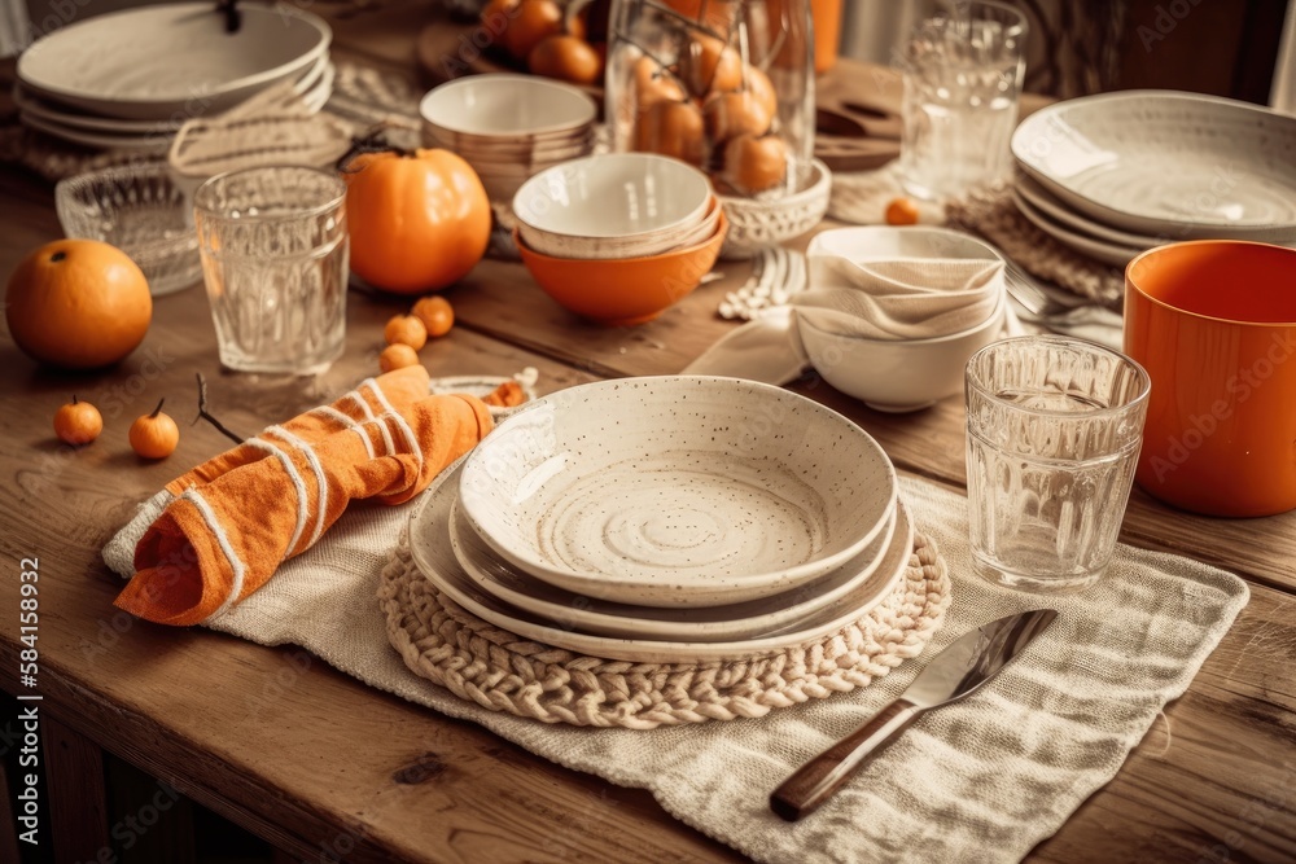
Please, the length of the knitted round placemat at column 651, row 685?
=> 0.273 m
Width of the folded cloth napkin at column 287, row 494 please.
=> 0.068 m
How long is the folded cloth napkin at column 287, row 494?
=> 0.236 m
